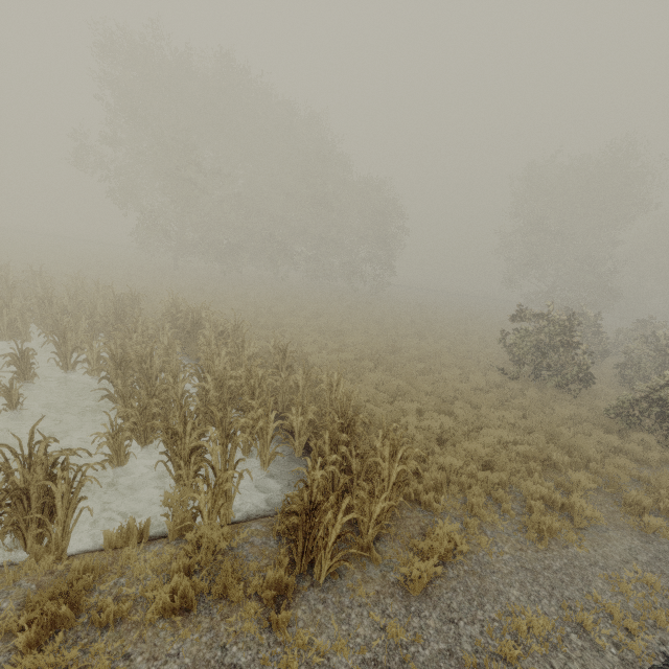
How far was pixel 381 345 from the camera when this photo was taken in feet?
53.1

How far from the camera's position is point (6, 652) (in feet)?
11.6

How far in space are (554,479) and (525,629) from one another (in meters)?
4.67

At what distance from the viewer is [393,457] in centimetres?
579

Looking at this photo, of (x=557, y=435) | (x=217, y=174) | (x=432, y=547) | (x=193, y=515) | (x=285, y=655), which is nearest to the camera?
(x=285, y=655)

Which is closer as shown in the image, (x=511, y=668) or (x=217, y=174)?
(x=511, y=668)

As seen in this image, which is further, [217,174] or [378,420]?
[217,174]

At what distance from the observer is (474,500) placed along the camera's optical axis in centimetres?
665

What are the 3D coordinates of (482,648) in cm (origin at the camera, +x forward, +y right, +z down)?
(430, 190, 404)

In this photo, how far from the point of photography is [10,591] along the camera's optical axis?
161 inches

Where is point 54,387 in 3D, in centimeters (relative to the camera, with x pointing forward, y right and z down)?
(987, -825, 156)

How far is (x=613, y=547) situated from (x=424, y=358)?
10.2m

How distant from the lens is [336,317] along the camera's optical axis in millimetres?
21344

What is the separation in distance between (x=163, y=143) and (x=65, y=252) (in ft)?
50.5

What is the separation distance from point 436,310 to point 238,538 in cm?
3009

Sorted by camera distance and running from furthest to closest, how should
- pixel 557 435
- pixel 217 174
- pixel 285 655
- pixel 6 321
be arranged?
1. pixel 217 174
2. pixel 6 321
3. pixel 557 435
4. pixel 285 655

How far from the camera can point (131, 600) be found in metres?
4.20

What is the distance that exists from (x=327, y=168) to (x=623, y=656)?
33.6 metres

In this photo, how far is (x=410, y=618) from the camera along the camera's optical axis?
177 inches

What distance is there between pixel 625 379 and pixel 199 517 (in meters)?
20.9

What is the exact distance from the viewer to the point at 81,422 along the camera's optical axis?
846 centimetres

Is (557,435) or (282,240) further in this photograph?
(282,240)
